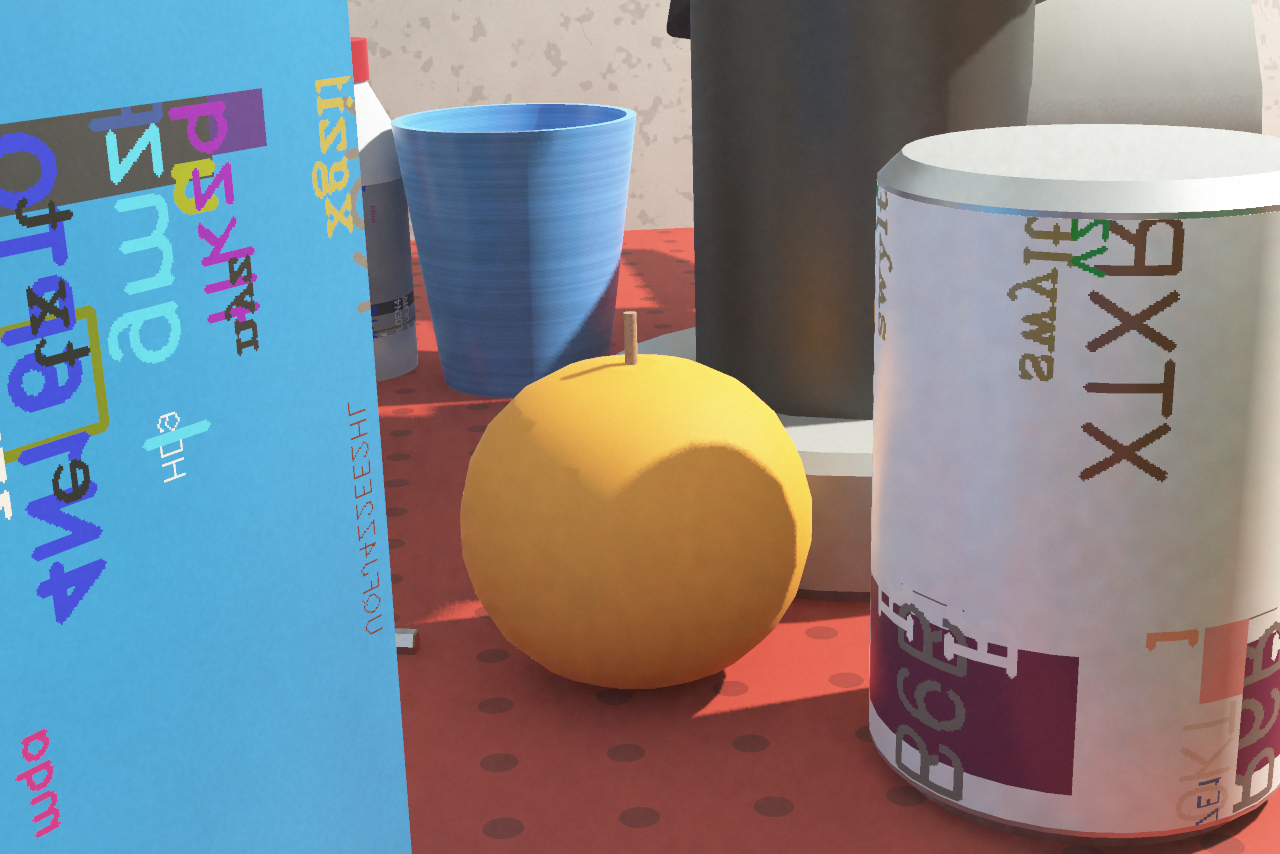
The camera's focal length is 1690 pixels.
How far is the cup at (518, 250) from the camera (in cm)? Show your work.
Actual size: about 6.5 cm
Edge pixels: (417, 250), (621, 250)
Apparent size = 621 - 417 = 204 px
Distance from the camera = focal length * actual size / apparent size = 1690 * 6.5 / 204 = 53.8 cm
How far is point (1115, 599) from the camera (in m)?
0.262
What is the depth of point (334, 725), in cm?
20.4
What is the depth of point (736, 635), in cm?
32.0
